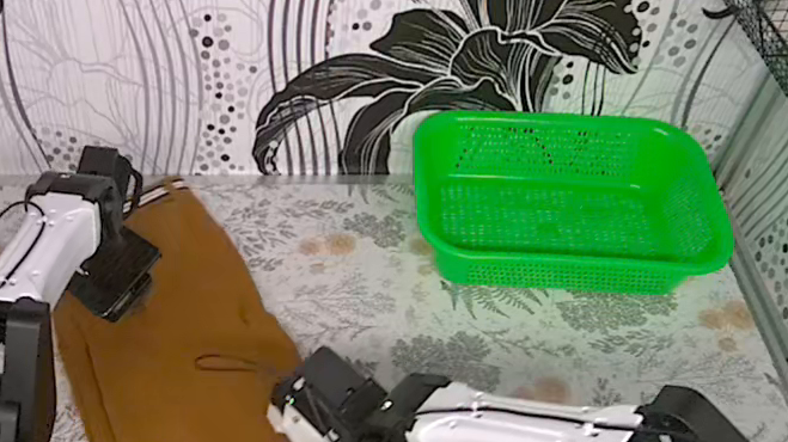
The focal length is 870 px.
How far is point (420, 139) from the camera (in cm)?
117.8
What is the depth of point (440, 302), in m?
1.102
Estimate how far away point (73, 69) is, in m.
1.134
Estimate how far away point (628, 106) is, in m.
1.193
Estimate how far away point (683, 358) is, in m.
1.049
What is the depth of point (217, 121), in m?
1.201
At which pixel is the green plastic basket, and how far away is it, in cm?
(512, 202), 121.1 cm
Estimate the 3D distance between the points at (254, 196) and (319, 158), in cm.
11.6
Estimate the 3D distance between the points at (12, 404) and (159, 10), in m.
0.594
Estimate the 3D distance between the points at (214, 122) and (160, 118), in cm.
7.4
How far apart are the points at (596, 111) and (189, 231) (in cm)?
57.8
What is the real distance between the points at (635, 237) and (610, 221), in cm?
3.9
